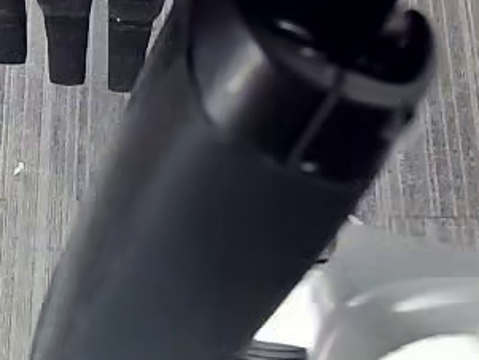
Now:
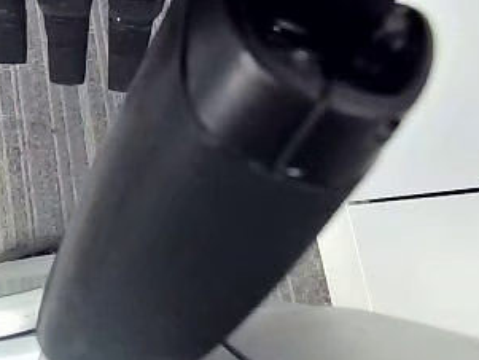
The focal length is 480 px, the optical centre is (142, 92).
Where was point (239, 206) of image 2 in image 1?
on the gripper
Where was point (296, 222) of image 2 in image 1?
on the gripper
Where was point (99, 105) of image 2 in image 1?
hidden
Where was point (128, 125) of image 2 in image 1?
on the gripper
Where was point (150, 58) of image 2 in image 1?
on the gripper
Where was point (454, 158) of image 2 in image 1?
out of view
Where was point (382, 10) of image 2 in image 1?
on the gripper
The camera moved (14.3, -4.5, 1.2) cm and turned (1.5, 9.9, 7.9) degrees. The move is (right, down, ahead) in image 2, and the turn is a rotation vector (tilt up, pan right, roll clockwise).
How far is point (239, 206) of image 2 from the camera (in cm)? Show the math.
Match in image 1: it moves with the camera, so can't triangulate
Depth ~ 6.0 cm
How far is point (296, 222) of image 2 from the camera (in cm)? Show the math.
Match in image 1: it moves with the camera, so can't triangulate
Depth ~ 6.2 cm
